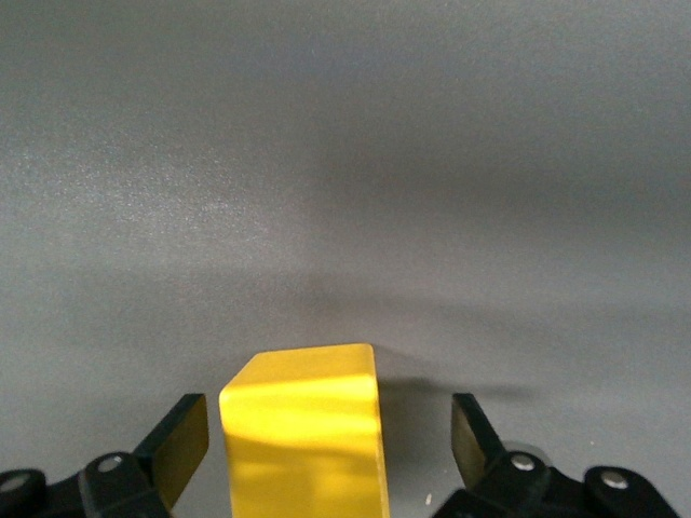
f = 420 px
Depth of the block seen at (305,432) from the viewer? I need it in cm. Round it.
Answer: That's 13 centimetres.
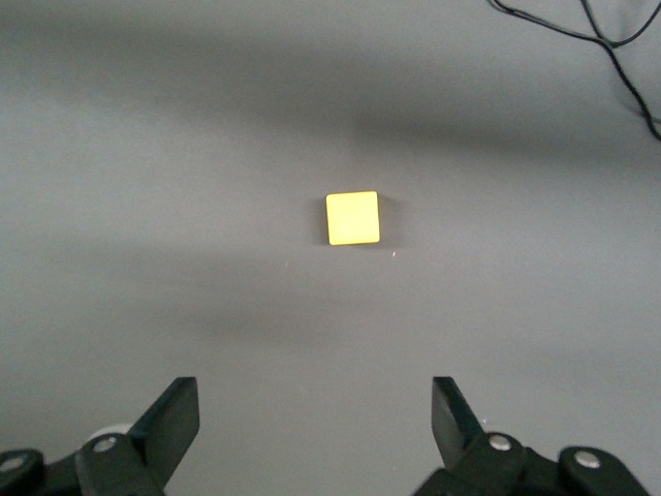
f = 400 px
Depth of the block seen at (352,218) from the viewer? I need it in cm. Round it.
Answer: That's 40 centimetres.
